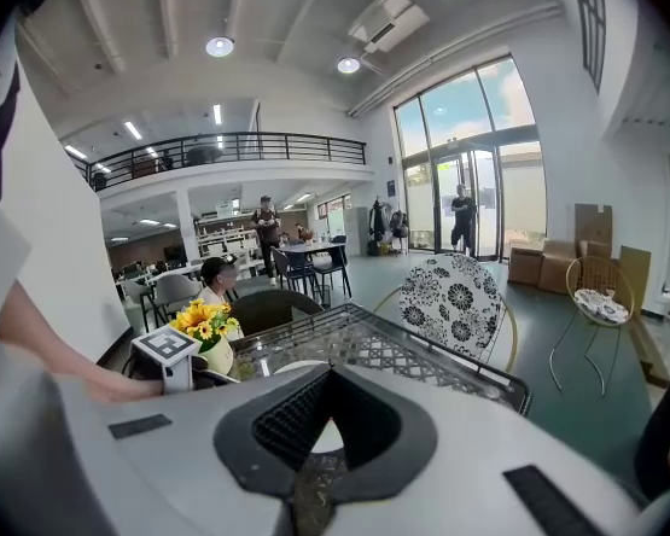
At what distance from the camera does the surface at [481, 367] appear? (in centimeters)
28.8 cm
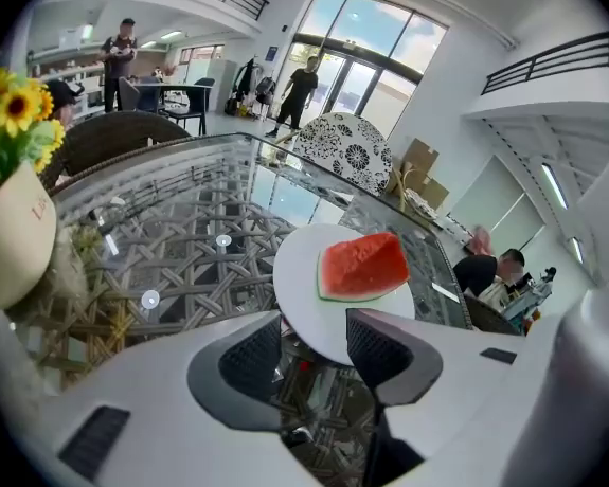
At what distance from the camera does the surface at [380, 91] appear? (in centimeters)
237.5 cm
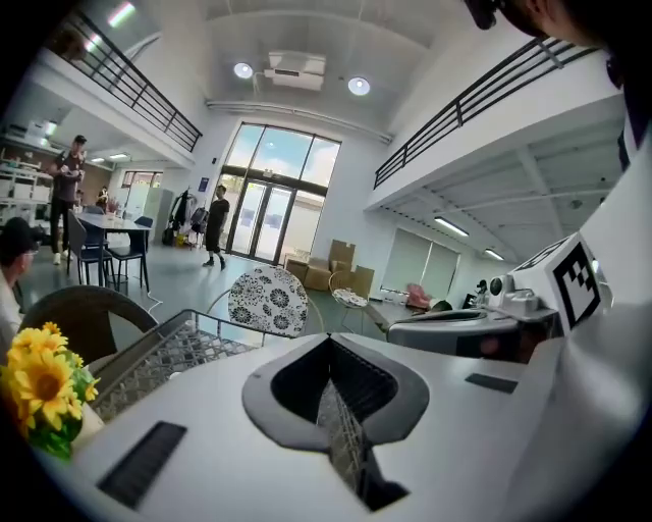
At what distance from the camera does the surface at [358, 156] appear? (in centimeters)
391.8 cm
